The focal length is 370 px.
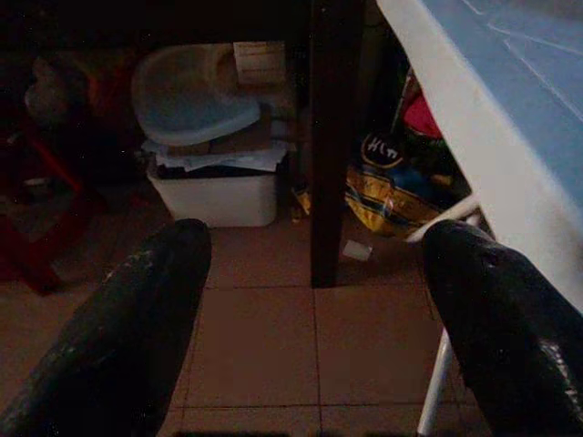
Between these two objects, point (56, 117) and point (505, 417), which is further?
point (56, 117)

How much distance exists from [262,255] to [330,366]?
12.10 inches

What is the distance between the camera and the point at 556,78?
190 mm

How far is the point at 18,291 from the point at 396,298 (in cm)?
89.7

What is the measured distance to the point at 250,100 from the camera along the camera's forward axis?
0.877 metres

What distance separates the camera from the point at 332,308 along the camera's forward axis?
849mm

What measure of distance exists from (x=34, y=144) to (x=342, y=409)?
905 millimetres

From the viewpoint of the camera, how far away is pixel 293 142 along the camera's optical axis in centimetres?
94.5

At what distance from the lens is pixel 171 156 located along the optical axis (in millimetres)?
871

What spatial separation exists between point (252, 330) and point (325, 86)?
0.544 m

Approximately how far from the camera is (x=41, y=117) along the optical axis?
901 mm

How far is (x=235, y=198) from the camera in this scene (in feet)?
3.141

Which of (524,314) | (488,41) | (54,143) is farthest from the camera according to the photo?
(54,143)

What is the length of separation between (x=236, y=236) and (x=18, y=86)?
602 millimetres

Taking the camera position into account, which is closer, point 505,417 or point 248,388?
point 505,417

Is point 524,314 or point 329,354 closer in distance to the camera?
point 524,314

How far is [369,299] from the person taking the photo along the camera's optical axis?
2.821 feet

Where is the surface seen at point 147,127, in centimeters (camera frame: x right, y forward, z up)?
(-33.8, 84.1, 20.9)

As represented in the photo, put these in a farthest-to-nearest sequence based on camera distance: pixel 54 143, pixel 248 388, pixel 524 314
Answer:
pixel 54 143, pixel 248 388, pixel 524 314

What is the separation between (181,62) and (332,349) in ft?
2.402

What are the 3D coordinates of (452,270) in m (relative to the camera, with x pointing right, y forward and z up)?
(0.035, 0.083, -0.012)

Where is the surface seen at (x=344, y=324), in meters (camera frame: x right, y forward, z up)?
(0.111, 0.827, -0.237)

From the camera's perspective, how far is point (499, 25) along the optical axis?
23.5cm
